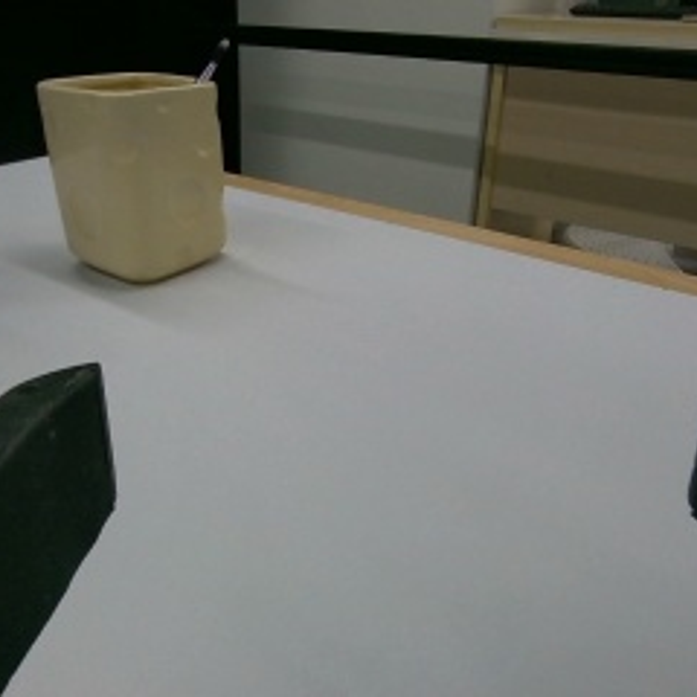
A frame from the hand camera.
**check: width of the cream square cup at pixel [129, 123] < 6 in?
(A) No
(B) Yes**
B

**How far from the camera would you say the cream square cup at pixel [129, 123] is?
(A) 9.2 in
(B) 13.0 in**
B

